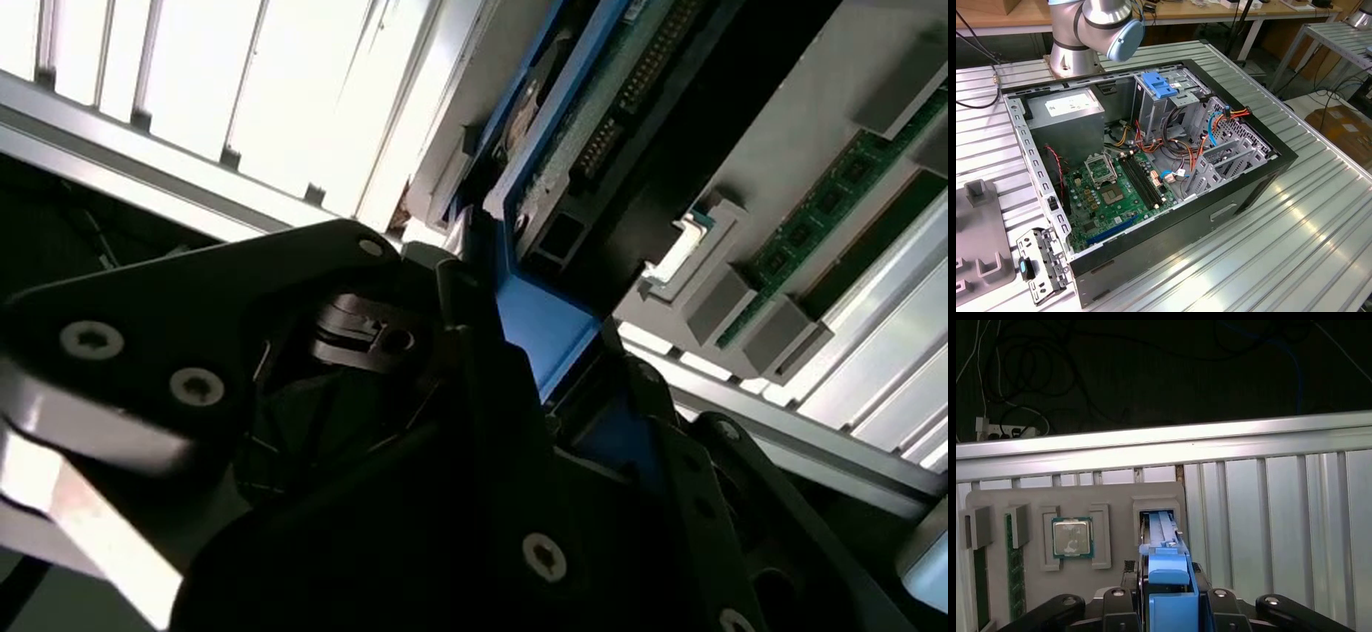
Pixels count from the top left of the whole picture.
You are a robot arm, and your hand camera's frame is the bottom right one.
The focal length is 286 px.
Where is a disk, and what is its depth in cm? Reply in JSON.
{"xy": [1161, 528], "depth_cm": 18.8}
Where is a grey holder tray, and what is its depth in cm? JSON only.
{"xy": [1120, 495], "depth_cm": 27.0}
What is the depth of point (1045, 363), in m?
1.104
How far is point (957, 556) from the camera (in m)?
0.276
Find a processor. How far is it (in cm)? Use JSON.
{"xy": [1071, 538], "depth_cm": 25.8}
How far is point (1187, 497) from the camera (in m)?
0.278
